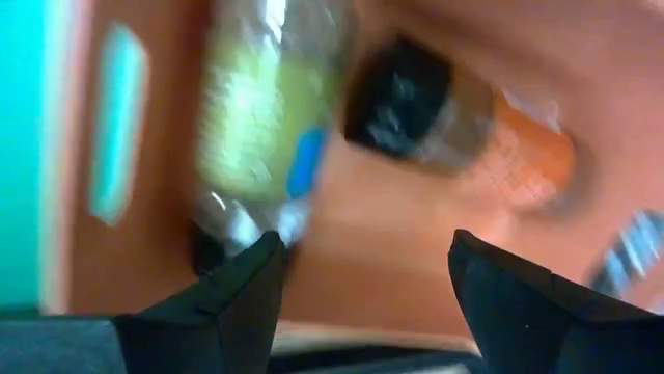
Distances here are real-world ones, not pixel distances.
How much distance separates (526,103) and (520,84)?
0.011m

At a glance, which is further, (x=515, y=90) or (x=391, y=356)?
(x=391, y=356)

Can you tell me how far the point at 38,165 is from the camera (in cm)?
14.1

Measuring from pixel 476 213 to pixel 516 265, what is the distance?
0.403ft

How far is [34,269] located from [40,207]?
0.119 ft

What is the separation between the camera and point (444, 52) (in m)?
0.156

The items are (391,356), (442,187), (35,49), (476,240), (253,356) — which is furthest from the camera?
(391,356)

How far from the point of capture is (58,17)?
120mm

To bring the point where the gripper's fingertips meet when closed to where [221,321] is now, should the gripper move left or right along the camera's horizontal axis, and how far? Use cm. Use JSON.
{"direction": "left", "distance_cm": 3.0}

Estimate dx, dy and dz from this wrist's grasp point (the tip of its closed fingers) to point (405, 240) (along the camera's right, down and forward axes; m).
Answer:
(0.030, 0.010, 0.084)

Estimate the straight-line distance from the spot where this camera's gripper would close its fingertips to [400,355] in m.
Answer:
0.142

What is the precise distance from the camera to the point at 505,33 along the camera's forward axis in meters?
0.156

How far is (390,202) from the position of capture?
18.4 centimetres

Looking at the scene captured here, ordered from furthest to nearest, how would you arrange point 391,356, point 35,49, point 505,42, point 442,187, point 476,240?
point 391,356 > point 442,187 > point 505,42 > point 35,49 > point 476,240

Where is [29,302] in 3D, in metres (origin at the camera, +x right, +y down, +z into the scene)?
(-0.155, 0.057, 0.169)

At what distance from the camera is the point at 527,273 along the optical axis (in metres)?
0.073

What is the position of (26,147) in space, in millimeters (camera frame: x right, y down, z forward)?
(-127, -18, 136)

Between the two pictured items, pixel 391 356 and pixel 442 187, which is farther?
pixel 391 356

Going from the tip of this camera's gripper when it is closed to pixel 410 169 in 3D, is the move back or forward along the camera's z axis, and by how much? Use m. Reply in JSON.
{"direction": "forward", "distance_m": 0.062}

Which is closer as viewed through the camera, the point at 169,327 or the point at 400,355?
the point at 169,327

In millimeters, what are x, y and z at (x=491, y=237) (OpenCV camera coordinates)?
(93, 28, 199)

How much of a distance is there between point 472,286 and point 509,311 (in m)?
0.016

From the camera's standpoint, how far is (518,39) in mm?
159

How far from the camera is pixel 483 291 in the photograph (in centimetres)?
8.4

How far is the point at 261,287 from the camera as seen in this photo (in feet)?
0.261

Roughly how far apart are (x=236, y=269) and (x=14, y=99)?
0.125 metres

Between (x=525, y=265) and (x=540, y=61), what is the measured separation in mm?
133
